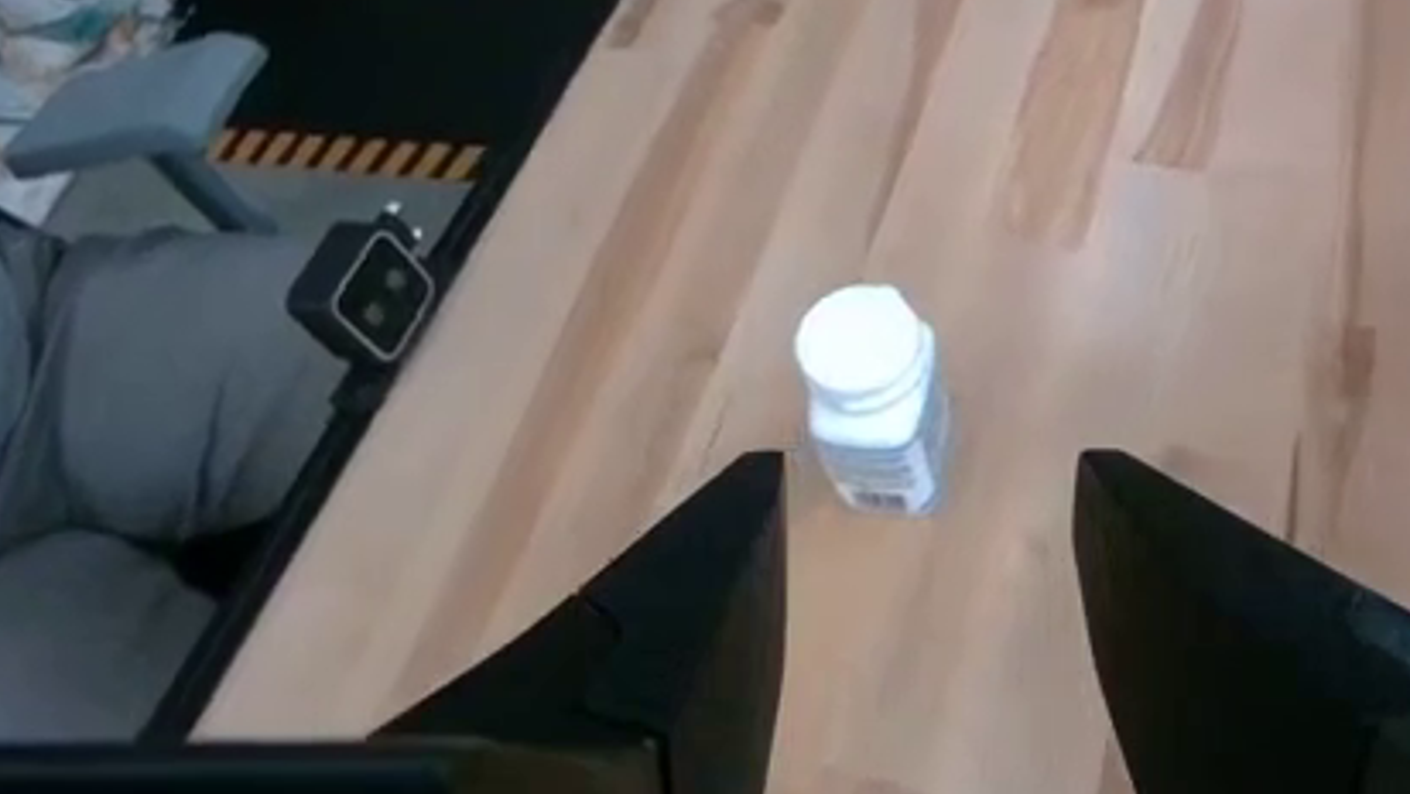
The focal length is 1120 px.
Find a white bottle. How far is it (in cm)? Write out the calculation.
Position in the image: (877, 412)
Endpoints: (810, 412), (941, 390)
Apparent size = sqrt((941 - 810)^2 + (412 - 390)^2) = 133 px
Physical size: about 4.3 cm
Depth = focal length * physical size / apparent size = 1120 * 4.3 / 133 = 36.2 cm
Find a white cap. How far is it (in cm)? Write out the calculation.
Position in the image: (864, 333)
Endpoints: (795, 343), (922, 343)
Apparent size = 922 - 795 = 127 px
Physical size: about 4.0 cm
Depth = focal length * physical size / apparent size = 1120 * 4.0 / 127 = 35.3 cm
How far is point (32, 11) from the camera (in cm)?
222.4
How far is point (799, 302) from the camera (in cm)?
46.8
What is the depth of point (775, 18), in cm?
57.4
